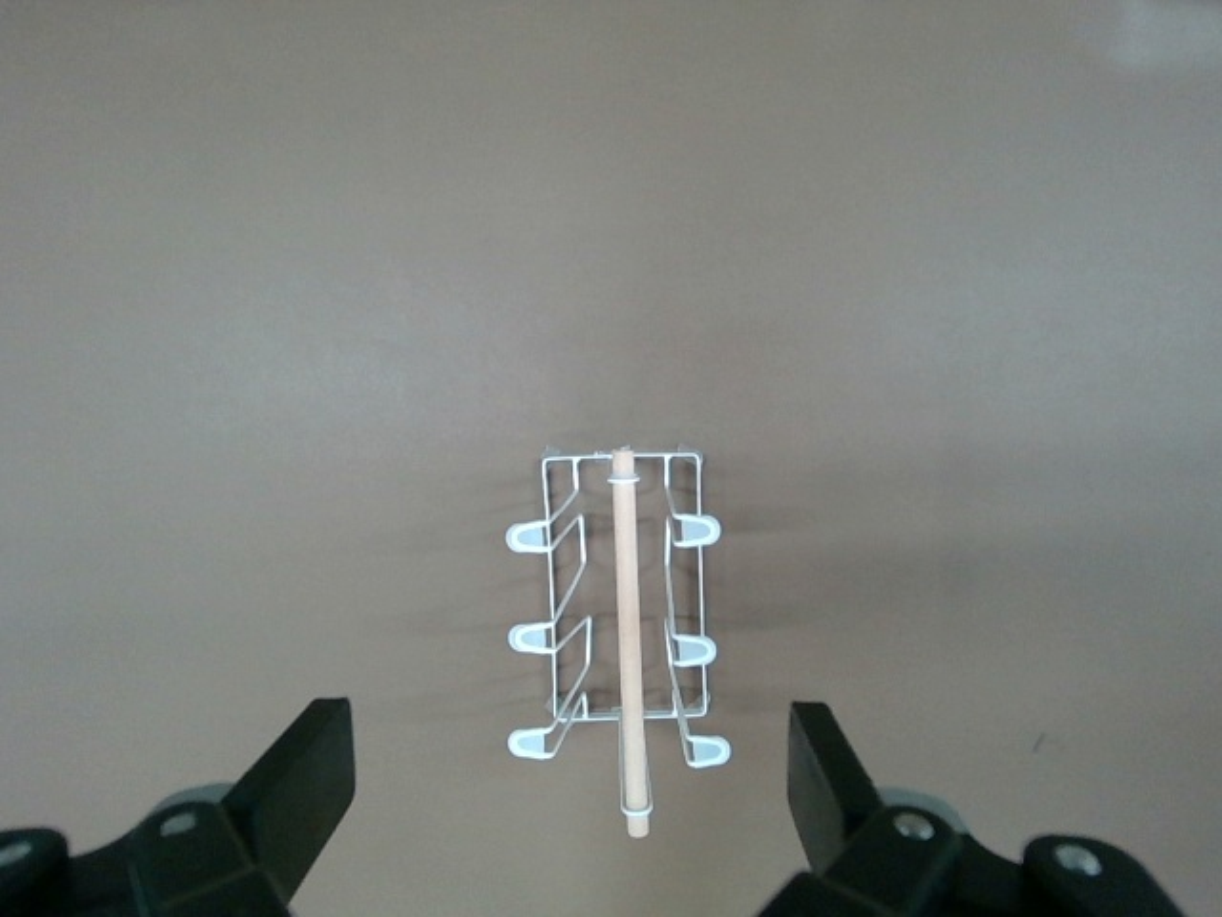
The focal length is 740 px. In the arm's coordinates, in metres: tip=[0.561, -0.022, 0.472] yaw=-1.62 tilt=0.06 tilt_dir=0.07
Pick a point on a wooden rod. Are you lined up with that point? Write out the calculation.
Wooden rod: pixel (621, 459)
Spot straight below the gripper: (610, 521)
Gap right in the image ~ 0.012 m
Gap up in the image ~ 0.058 m
Image right, in the arm's axes = (cos(yaw), sin(yaw)) = (cos(-1.62), sin(-1.62)) = (-0.049, -0.999)
Image up, in the arm's axes = (-sin(yaw), cos(yaw)) = (0.999, -0.049)
Move = gap right * image right + gap up * image up = 0.012 * (-0.049, -0.999) + 0.058 * (0.999, -0.049) = (0.057, -0.015) m
Target = tip + move = (0.561, -0.022) + (0.057, -0.015) = (0.618, -0.037) m
Length of the move = sqrt(0.057**2 + (-0.015)**2) = 0.059 m
Lined up (within 0.02 m)? 0.059 >= 0.02, so no
